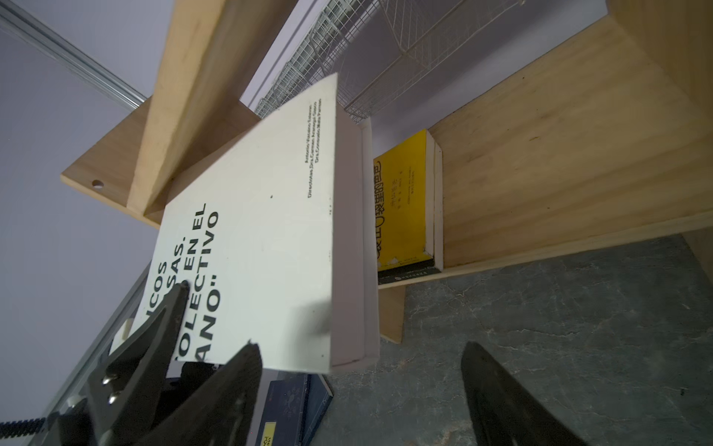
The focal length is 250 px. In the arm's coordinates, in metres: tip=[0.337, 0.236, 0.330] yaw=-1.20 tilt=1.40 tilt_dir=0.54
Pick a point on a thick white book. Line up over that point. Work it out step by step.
Thick white book: at (268, 237)
Where the gripper would land: (486, 413)
Gap right in the image ≈ -0.041 m
Gap up in the image ≈ 0.065 m
Image right, in the arm's axes = (cos(yaw), sin(yaw)) = (cos(-1.20), sin(-1.20)) = (0.362, -0.932)
Image up, in the arm's axes = (-sin(yaw), cos(yaw)) = (0.932, 0.362)
Move = gap right × image right + gap up × image up = -0.041 × (0.362, -0.932) + 0.065 × (0.932, 0.362) = (0.046, 0.062) m
Goal = tip + move = (0.337, 0.236) + (0.046, 0.062) = (0.383, 0.298) m
Length of the move = √(0.046² + 0.062²) = 0.077 m
Lined up to begin with (within 0.02 m)? 0.077 ≥ 0.02, so no
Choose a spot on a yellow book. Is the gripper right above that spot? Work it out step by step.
Yellow book: at (409, 168)
Where the gripper would land: (486, 413)
Gap right in the image ≈ 0.014 m (as if seen from straight overhead; perspective puts the point's pixel left of the landing spot)
Gap up in the image ≈ 0.189 m
Image right, in the arm's axes = (cos(yaw), sin(yaw)) = (cos(-1.20), sin(-1.20)) = (0.362, -0.932)
Image up, in the arm's axes = (-sin(yaw), cos(yaw)) = (0.932, 0.362)
Move = gap right × image right + gap up × image up = 0.014 × (0.362, -0.932) + 0.189 × (0.932, 0.362) = (0.181, 0.055) m
Goal = tip + move = (0.337, 0.236) + (0.181, 0.055) = (0.518, 0.291) m
Length of the move = √(0.181² + 0.055²) = 0.189 m
Lined up (within 0.02 m)? 0.189 ≥ 0.02, so no
